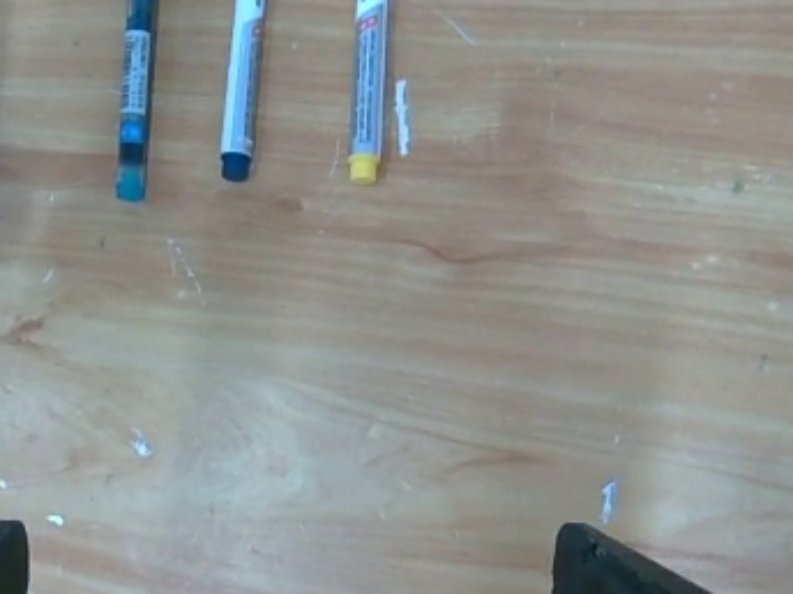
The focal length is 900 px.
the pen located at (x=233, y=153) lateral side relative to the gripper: left
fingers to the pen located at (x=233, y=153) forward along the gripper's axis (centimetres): 18.7
